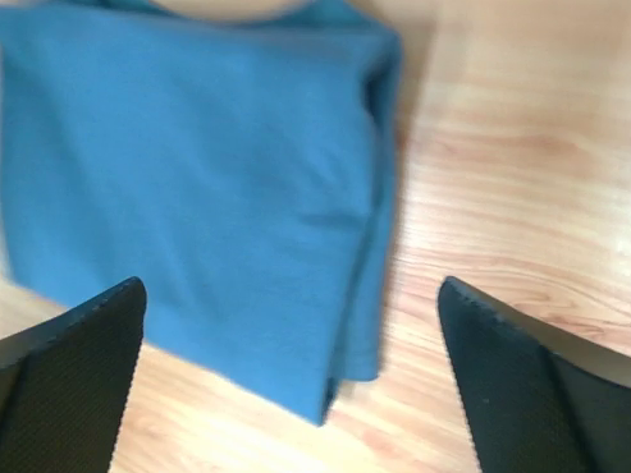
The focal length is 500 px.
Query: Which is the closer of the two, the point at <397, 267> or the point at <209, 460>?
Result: point at <397, 267>
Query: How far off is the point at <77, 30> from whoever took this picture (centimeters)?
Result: 26.8
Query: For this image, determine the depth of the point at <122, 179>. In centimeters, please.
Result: 29.6
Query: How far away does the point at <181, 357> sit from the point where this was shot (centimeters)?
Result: 31.0
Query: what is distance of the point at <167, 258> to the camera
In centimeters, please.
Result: 29.1
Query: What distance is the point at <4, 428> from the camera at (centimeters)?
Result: 7.7
